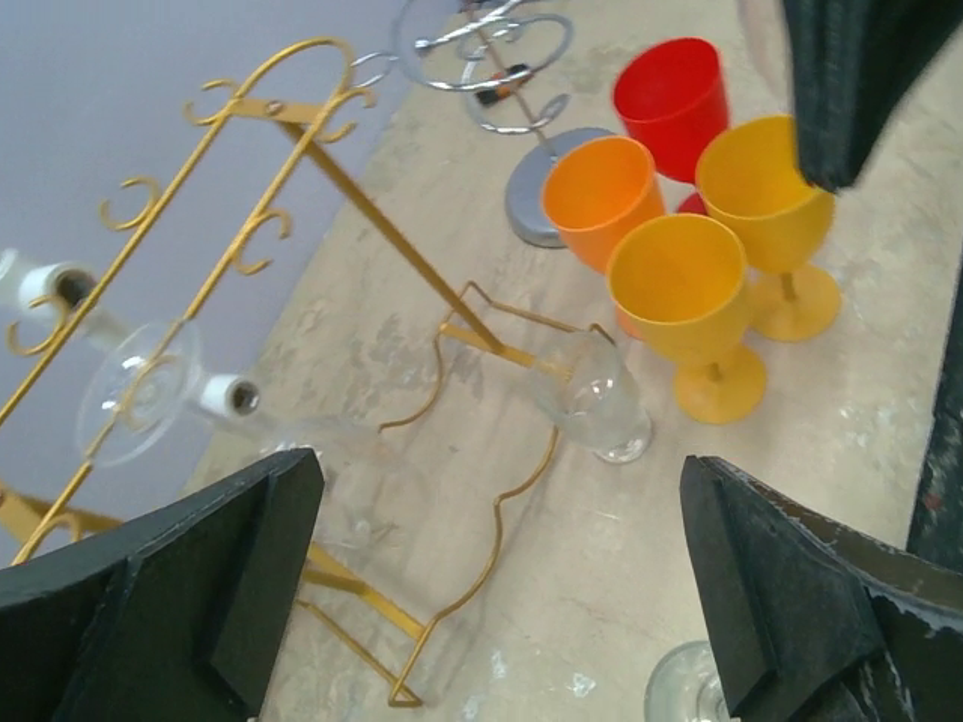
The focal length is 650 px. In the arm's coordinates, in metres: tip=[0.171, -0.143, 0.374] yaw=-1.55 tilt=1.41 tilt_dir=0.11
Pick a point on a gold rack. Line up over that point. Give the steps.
Gold rack: at (32, 518)
Spot straight below the gripper: (762, 656)
Gap right in the picture: about -0.245 m
Gap up in the picture: about 0.030 m
Picture right, in the arm's axes = (cos(yaw), sin(yaw)) = (cos(-1.55), sin(-1.55)) = (0.021, -1.000)
Picture up, in the arm's axes = (-sin(yaw), cos(yaw)) = (1.000, 0.021)
Move = gap right * picture right + gap up * picture up = -0.245 * (0.021, -1.000) + 0.030 * (1.000, 0.021) = (0.025, 0.246) m
Goal = tip + move = (0.171, -0.143) + (0.025, 0.246) = (0.196, 0.103) m
Distance to move = sqrt(0.025^2 + 0.246^2) = 0.247 m
Lined up already (within 0.02 m)? 0.247 >= 0.02, so no
